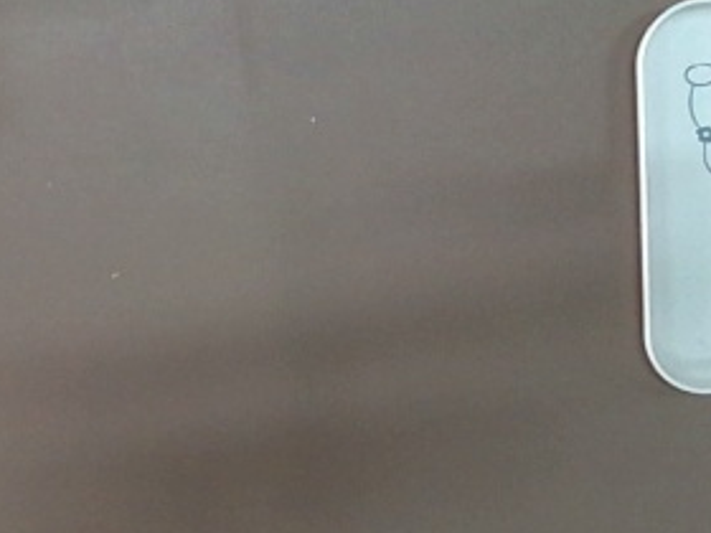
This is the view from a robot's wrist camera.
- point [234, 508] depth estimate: 58.6 centimetres
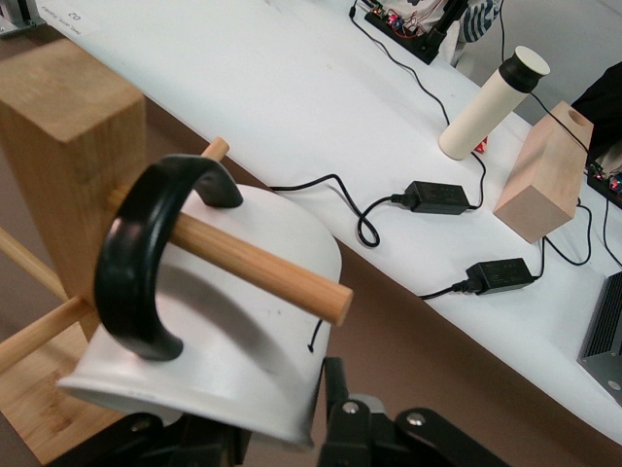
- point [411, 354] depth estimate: 48.1 centimetres
